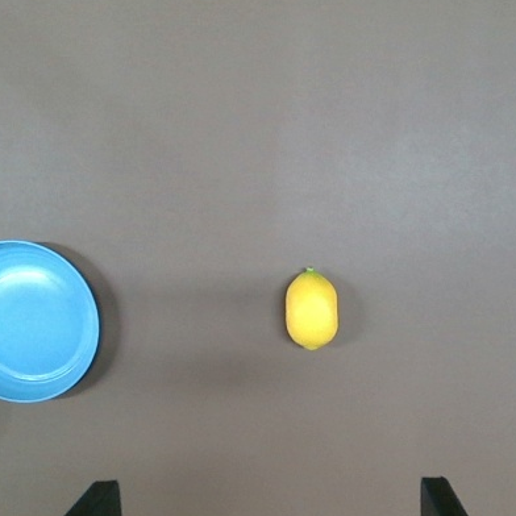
If one were laid flat on top of the other, which could end up completely hidden from above, the lemon at pixel (309, 298) or the blue plate at pixel (17, 312)?

the lemon

Which side of the image centre has room free of the blue plate at pixel (17, 312), right or left?

right

Comparing the blue plate at pixel (17, 312) with the lemon at pixel (309, 298), is it an error to call the blue plate at pixel (17, 312) the larger one?

no

From the point of view of a person staring straight into this camera, is the blue plate at pixel (17, 312) toward their right or left?

right

